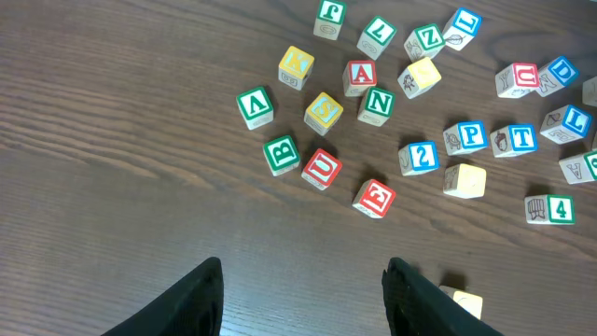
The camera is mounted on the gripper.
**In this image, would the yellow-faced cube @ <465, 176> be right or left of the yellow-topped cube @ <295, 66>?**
right

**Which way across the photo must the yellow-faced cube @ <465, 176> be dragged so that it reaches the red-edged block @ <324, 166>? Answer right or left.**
left

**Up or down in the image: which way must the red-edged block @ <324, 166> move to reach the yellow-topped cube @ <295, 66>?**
up

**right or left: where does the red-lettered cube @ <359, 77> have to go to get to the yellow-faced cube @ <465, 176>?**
right

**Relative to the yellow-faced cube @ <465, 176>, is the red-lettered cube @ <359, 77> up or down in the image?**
up

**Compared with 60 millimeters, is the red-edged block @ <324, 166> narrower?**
Yes

